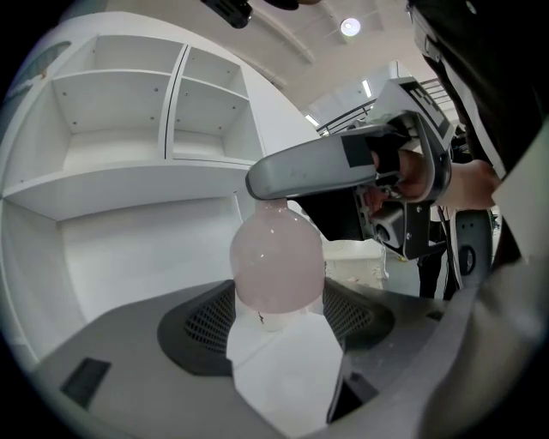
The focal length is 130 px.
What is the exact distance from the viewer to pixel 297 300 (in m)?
0.07

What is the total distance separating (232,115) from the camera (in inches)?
17.36

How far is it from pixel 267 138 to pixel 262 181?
36.36 inches

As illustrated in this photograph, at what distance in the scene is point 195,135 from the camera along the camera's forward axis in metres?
0.46

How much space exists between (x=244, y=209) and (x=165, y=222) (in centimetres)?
30.6

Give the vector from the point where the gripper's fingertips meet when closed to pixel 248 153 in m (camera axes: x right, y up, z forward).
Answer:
(-0.115, 0.289, 0.327)

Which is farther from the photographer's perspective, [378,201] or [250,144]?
[250,144]

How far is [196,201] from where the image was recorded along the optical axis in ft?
1.49

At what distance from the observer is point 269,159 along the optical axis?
6.6cm

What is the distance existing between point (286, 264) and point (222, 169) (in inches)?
11.82

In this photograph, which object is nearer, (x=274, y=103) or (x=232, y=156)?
(x=232, y=156)

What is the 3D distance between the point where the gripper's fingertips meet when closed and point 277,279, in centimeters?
4.5

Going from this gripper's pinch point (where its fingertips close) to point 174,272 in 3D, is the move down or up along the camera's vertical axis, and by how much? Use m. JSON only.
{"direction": "down", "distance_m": 0.132}

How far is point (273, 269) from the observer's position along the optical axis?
0.228 ft

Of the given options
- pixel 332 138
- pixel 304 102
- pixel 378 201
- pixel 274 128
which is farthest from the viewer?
pixel 304 102

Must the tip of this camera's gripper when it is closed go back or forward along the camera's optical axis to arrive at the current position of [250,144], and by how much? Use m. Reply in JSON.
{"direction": "forward", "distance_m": 0.310}

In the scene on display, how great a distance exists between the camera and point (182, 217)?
0.41 m

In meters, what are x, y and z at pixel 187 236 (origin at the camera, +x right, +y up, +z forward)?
(-0.329, -0.066, 0.413)

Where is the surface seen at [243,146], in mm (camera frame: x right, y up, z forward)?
(-133, 278, 452)

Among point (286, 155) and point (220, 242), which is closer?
point (286, 155)

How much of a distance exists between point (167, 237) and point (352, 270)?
1.03 metres

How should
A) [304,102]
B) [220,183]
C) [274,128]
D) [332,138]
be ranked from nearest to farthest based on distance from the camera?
[332,138]
[220,183]
[274,128]
[304,102]

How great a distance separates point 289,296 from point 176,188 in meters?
0.39

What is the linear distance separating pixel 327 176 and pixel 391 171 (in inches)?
1.90

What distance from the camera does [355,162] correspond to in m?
0.06

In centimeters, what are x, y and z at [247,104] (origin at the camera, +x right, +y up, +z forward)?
(-11.8, 44.7, 40.2)

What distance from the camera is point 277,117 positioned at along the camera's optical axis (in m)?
0.98
